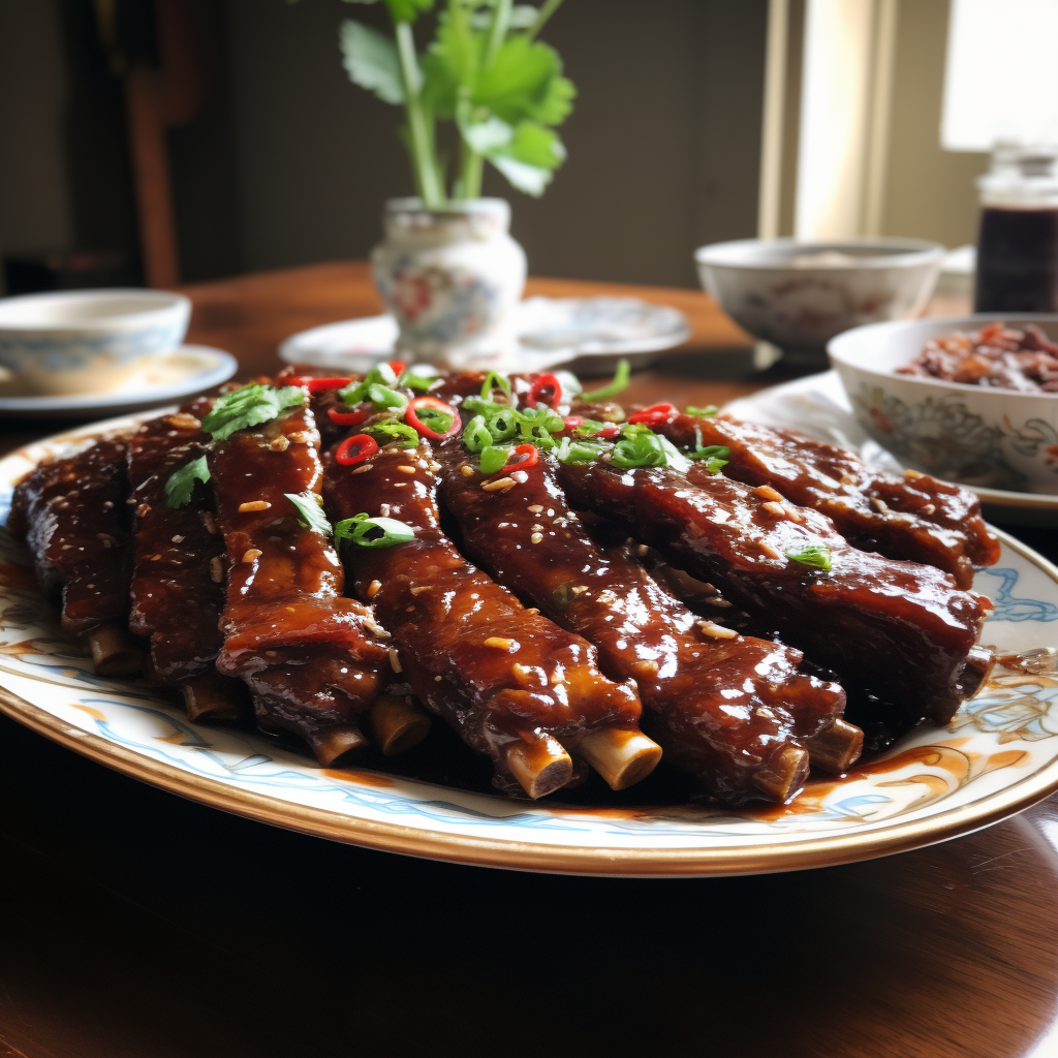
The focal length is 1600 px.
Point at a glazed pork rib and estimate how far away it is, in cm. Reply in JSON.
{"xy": [801, 598], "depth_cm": 40.9}
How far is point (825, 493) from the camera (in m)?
0.452
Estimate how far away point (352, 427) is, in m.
0.467
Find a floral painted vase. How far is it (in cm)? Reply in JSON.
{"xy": [449, 279], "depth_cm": 76.5}
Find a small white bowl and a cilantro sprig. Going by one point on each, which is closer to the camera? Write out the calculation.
Small white bowl: pixel (817, 284), depth ≈ 74.1 cm
Cilantro sprig: pixel (250, 408), depth ≈ 45.9 cm
Depths: 45.9 < 74.1
Answer: cilantro sprig
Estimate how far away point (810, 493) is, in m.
0.450
